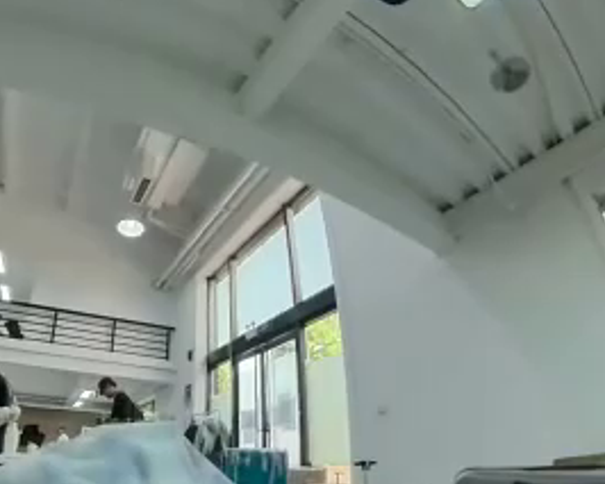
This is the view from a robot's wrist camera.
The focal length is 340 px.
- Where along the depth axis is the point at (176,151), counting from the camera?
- about 17.6 ft
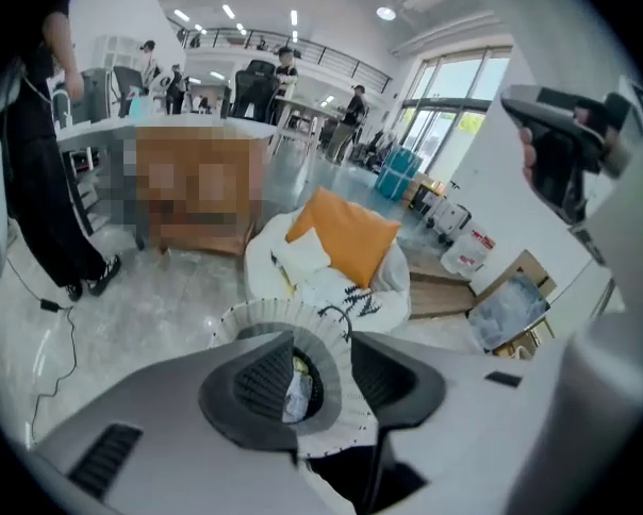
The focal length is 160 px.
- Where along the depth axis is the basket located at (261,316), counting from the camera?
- about 1.5 ft
